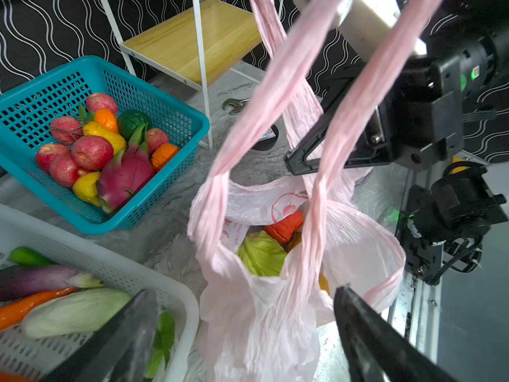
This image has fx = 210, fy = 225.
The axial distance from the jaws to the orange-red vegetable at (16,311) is 124 mm.
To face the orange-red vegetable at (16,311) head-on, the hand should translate 308 mm left and 190 mm down.
